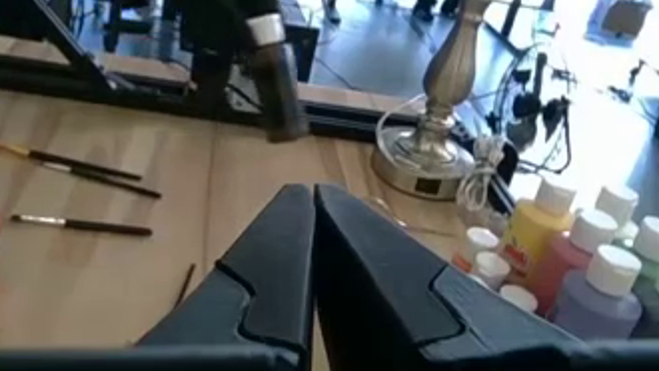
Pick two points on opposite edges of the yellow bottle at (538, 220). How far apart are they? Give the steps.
Real size ≈ 7.5 cm
Edges: (506, 259), (568, 185)
Size in pixels = √((568 − 506)² + (259 − 185)²) = 97 px
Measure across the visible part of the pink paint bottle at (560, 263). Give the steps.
Real size ≈ 7.7 cm
Edges: (534, 293), (604, 213)
Size in pixels = √((604 − 534)² + (293 − 213)²) = 106 px
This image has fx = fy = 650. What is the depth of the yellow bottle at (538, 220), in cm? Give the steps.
Distance = focal length × real size / size in pixels = 650 × 7.5 / 97 = 50.3 cm
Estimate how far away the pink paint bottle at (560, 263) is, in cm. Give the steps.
Distance = focal length × real size / size in pixels = 650 × 7.7 / 106 = 47.2 cm
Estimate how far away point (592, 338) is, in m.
0.412
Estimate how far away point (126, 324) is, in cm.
51.1
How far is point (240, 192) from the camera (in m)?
0.723
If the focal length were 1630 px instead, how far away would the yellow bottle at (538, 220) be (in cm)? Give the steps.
Distance = focal length × real size / size in pixels = 1630 × 7.5 / 97 = 126.0 cm
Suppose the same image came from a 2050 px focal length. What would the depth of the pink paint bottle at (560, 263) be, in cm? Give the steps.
Distance = focal length × real size / size in pixels = 2050 × 7.7 / 106 = 148.9 cm
